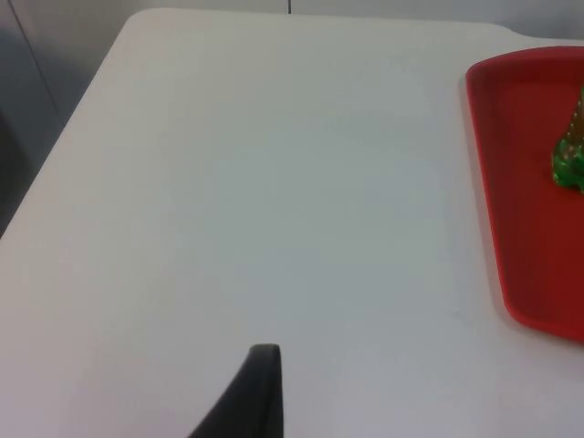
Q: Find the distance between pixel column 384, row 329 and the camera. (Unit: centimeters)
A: That's 43.8 cm.
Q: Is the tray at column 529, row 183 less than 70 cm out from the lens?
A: yes
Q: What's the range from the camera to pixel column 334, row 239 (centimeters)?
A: Pixel column 334, row 239 sits about 49.7 cm away.
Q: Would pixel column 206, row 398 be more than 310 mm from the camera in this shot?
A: yes
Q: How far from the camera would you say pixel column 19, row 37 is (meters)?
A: 0.823 m from the camera.
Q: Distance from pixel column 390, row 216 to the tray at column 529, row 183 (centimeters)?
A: Around 14.4 cm.
